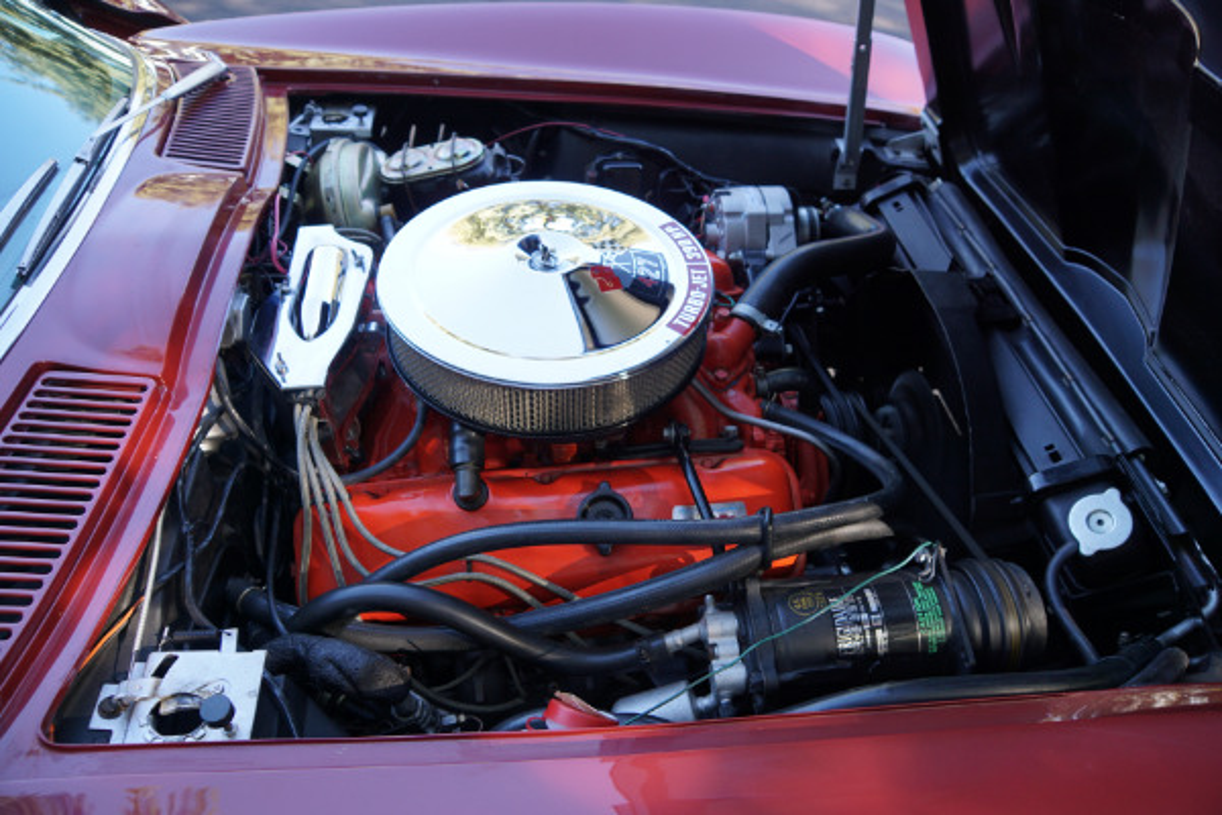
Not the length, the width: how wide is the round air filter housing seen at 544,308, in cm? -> 34.3 cm
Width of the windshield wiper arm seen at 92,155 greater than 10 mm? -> yes
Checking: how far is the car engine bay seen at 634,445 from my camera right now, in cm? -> 139.3 cm
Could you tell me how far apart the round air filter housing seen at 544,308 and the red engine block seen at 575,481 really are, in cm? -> 19.3 cm
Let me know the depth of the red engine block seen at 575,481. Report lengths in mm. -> 1331 mm
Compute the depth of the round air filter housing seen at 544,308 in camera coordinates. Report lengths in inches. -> 50.4 in
